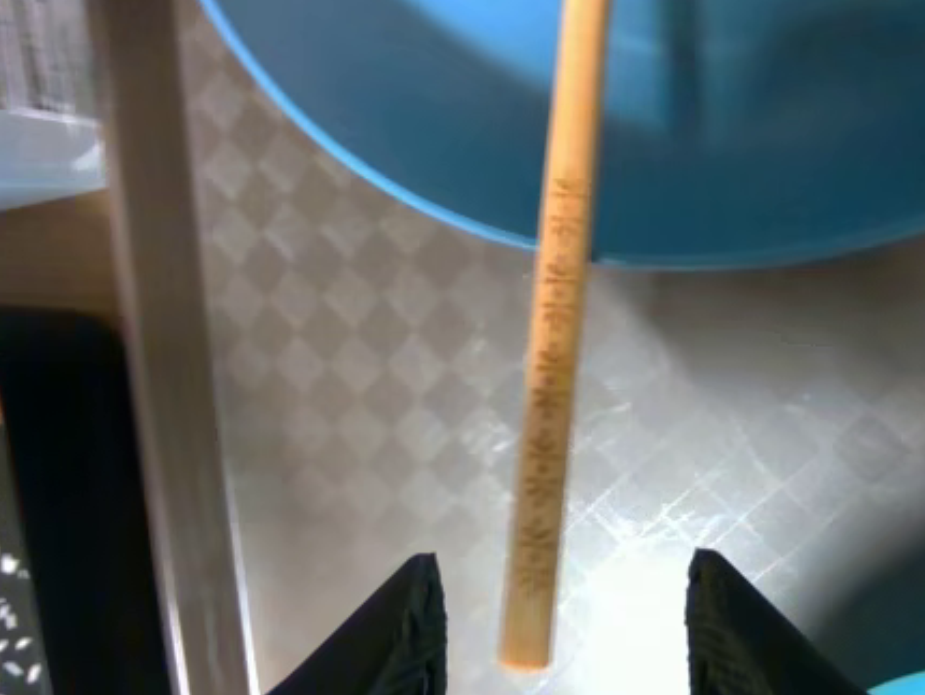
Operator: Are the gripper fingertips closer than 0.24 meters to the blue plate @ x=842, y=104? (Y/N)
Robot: Y.
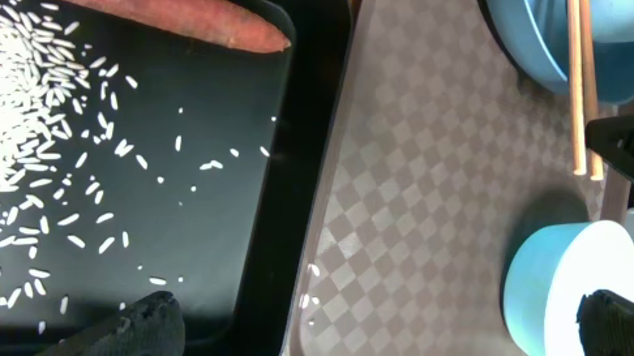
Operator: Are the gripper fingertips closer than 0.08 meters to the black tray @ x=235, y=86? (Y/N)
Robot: N.
